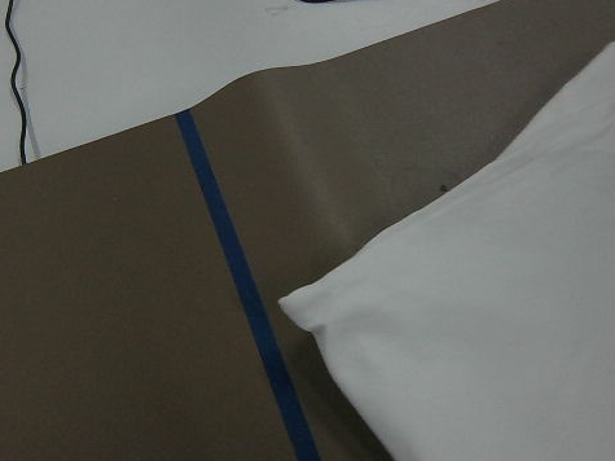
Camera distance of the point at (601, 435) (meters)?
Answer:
0.275
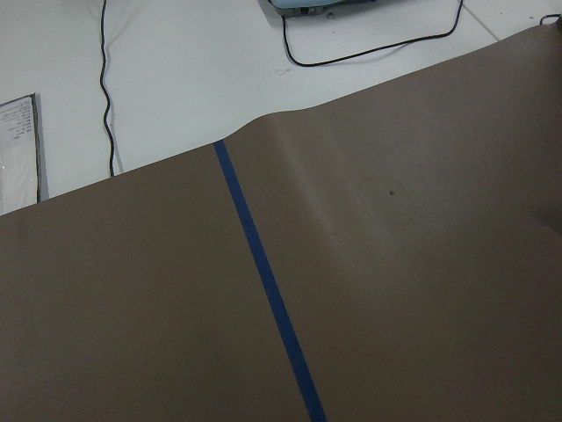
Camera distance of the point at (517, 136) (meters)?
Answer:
0.354
